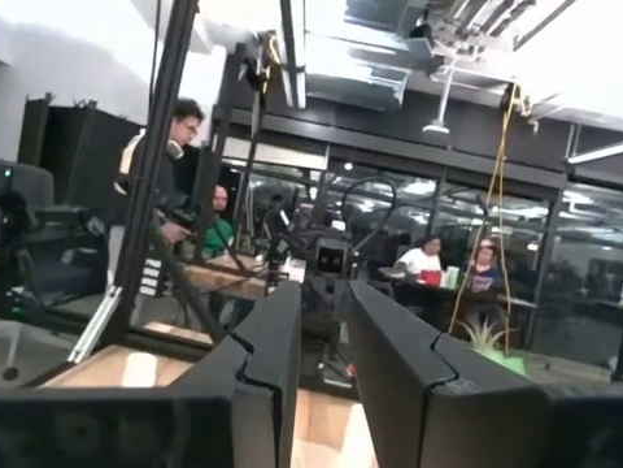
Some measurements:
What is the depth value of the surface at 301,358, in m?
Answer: 0.762 metres
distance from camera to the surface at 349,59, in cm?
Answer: 342.9 centimetres
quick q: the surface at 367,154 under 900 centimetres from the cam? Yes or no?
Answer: yes
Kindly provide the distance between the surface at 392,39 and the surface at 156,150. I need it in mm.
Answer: 2909 millimetres
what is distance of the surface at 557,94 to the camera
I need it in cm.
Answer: 364.9 centimetres
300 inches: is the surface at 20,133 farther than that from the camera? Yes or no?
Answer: no
